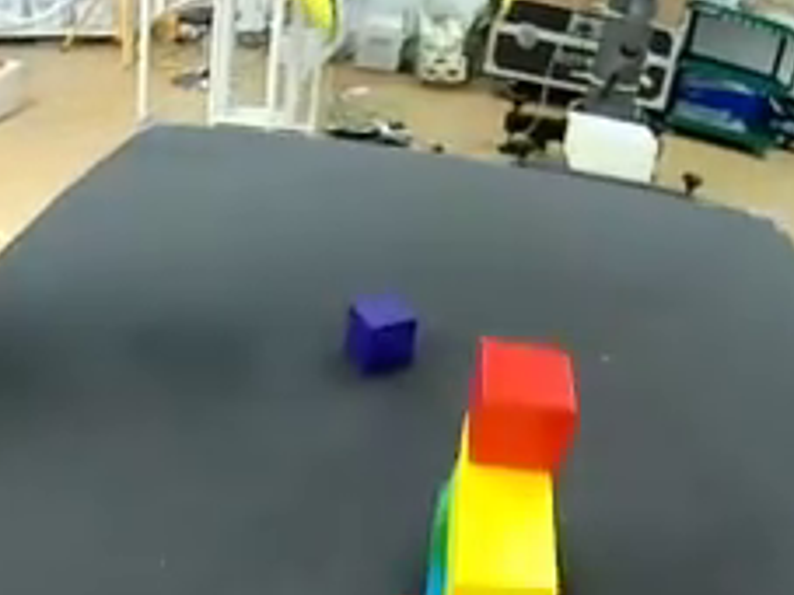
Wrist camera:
<question>Say which is nearer to the lens: the red cube at 526,383 or the small purple cube at 386,323.</question>
<answer>the red cube</answer>
<question>Estimate how far the red cube at 526,383 lies from the small purple cube at 386,323 in the physical scene. (in cm) A rough figure will do.</question>
<answer>19 centimeters</answer>
<question>I'd like to know the width of the red cube at 526,383. (in cm) A rough figure will do.</question>
<answer>3 centimeters</answer>
